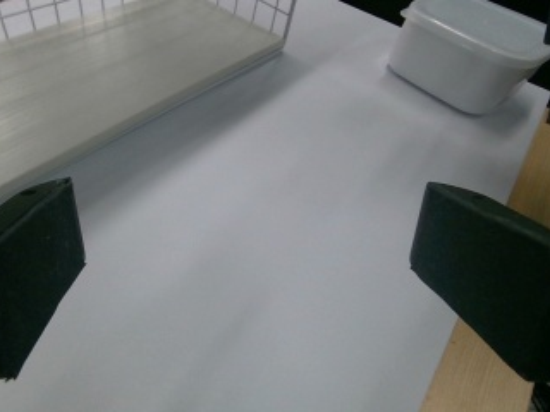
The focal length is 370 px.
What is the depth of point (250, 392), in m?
0.181
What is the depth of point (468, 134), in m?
0.345
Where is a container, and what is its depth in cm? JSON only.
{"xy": [471, 50], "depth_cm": 32.2}
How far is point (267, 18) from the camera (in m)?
0.441
